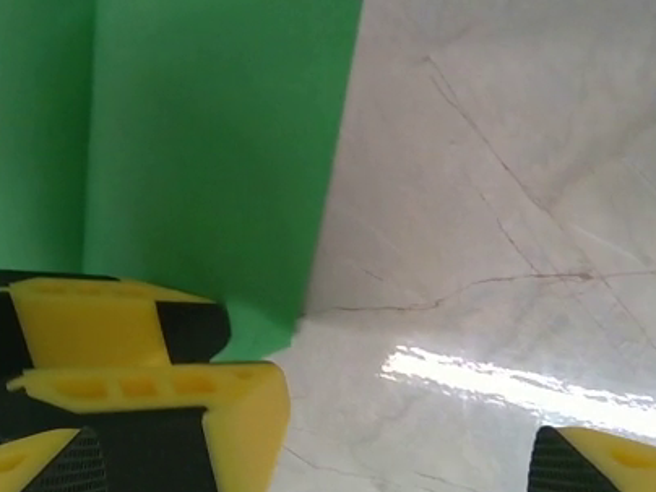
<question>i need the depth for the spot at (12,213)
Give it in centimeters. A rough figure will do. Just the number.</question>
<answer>26</answer>
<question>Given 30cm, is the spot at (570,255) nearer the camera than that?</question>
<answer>yes</answer>
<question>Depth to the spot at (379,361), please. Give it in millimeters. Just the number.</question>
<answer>175</answer>
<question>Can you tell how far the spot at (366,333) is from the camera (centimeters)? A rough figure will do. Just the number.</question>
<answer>17</answer>
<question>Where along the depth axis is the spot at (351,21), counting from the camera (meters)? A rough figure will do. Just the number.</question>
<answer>0.15</answer>
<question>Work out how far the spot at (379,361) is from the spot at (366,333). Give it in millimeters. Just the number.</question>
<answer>8</answer>
